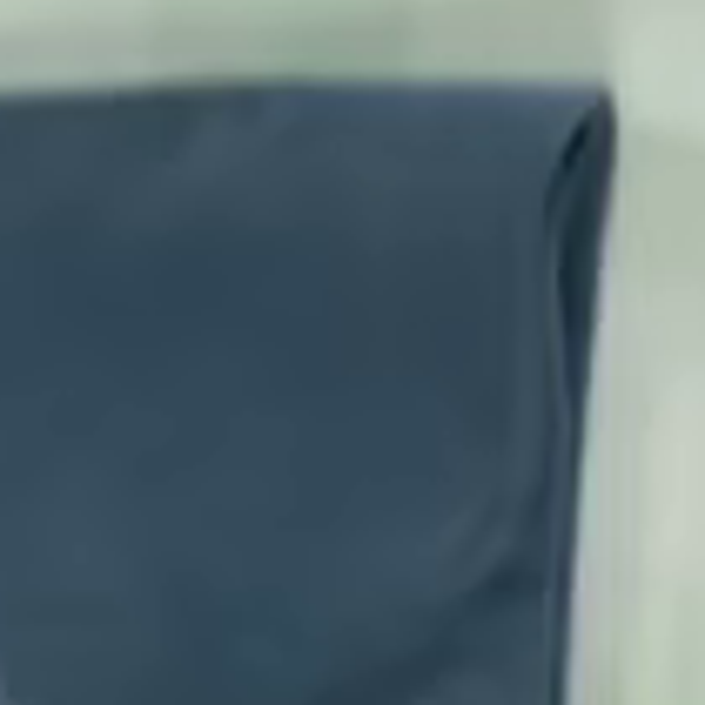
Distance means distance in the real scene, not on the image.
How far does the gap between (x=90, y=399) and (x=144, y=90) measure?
0.153ft

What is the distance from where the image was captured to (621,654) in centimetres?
22.5

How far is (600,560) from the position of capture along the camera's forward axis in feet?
0.727

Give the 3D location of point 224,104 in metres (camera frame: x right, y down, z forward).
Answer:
(-0.018, -0.034, 0.221)

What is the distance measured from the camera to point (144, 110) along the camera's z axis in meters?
0.227

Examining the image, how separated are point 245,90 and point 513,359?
0.052 meters

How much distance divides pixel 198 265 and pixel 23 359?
0.034 meters

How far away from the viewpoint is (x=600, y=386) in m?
0.213

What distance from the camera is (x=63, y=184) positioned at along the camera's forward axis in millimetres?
232

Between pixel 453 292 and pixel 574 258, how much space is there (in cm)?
1.7

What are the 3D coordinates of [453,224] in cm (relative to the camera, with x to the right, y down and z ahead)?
(1.3, -1.7, 21.3)

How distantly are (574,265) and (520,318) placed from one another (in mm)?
10

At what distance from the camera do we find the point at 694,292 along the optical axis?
20.3 cm

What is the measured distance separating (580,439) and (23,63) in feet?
0.327

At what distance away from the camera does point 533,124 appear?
205 mm

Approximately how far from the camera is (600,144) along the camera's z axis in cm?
20.2

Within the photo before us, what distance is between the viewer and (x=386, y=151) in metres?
0.214

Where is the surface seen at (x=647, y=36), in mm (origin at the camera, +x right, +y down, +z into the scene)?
(34, -36, 195)
